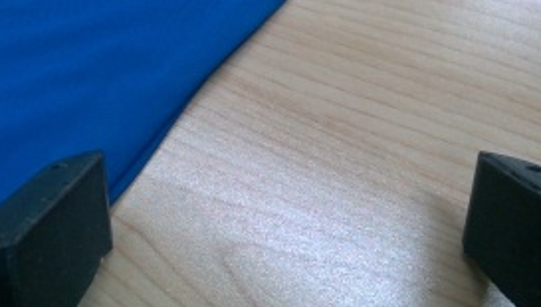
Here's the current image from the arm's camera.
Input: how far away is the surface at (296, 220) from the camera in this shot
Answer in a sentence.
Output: The camera is separated from the surface at (296, 220) by 105 mm.
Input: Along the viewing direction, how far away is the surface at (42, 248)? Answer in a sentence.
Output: Looking through the camera, the surface at (42, 248) is about 62 mm away.
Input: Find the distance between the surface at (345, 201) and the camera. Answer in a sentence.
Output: Looking through the camera, the surface at (345, 201) is about 108 mm away.
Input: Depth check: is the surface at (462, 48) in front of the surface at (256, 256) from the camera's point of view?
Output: no
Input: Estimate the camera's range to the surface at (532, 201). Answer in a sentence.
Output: In this image, the depth of the surface at (532, 201) is roughly 73 mm.
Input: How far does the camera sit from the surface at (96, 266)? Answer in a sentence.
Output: The surface at (96, 266) lies at roughly 84 mm from the camera.
